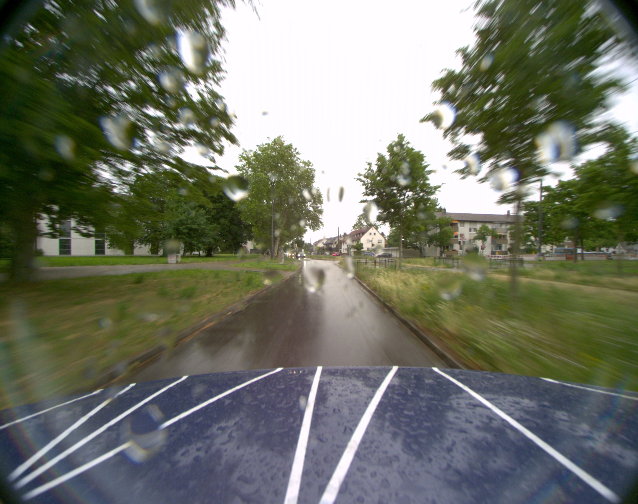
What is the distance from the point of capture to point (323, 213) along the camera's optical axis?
138 ft

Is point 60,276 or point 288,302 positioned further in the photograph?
point 60,276

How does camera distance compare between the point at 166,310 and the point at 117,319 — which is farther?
the point at 166,310

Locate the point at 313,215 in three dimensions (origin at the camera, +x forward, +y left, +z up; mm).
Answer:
(41595, 1174, 7257)

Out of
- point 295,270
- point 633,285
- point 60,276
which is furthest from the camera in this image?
point 295,270

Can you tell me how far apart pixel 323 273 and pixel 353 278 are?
4.54 metres

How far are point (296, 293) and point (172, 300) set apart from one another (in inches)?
171

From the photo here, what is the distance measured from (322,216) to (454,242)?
31950 mm

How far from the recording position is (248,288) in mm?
9218

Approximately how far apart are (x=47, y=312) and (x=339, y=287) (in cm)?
878

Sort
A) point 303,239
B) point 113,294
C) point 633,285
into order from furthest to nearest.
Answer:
point 303,239
point 633,285
point 113,294

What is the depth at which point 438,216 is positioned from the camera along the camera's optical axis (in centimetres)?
4530

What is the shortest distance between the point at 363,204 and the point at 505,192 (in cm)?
750

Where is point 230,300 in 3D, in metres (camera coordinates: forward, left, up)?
(7.29, 2.94, -1.50)

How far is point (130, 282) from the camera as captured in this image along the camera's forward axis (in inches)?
319

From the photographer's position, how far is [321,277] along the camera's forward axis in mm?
14915

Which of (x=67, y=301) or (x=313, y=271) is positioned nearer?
(x=67, y=301)

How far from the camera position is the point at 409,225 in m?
11.3

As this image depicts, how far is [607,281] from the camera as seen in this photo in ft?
31.2

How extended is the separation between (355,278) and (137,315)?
32.4ft

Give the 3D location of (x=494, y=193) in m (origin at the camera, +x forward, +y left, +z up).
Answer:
(4.39, -3.42, 1.19)

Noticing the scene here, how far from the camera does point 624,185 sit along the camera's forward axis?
1030 cm

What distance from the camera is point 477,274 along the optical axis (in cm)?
1515
